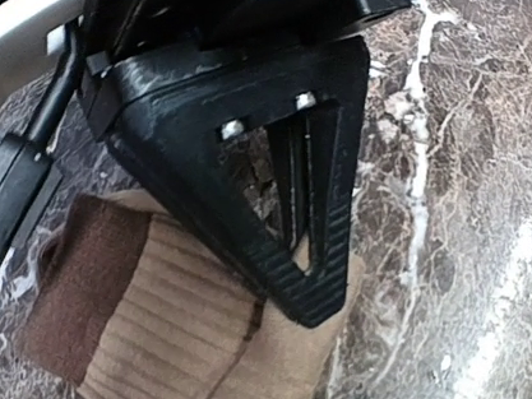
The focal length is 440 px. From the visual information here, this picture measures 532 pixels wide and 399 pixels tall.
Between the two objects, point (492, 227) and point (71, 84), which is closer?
point (71, 84)

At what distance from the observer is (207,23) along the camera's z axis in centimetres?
8.3

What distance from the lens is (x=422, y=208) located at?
157 millimetres

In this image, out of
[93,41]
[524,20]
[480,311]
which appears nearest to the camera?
[93,41]

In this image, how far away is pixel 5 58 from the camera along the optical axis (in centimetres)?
8.0

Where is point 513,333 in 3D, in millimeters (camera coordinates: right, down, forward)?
(88, 46, 133)

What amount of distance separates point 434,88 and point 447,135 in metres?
0.02

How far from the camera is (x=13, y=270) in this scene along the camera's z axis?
17.0 cm

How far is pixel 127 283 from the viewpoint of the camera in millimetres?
152

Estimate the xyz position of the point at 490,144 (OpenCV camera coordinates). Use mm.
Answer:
(93, -23, 164)

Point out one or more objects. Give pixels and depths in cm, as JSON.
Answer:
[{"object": "marble table", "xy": [476, 163], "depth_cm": 16.1}]

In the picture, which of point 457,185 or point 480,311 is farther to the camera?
point 457,185

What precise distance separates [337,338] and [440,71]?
0.12 metres

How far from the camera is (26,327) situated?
0.15 metres

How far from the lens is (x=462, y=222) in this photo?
0.500 ft

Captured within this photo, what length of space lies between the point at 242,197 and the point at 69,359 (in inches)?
3.92

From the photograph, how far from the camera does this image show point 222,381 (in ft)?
0.43

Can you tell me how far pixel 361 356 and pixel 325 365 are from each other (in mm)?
12
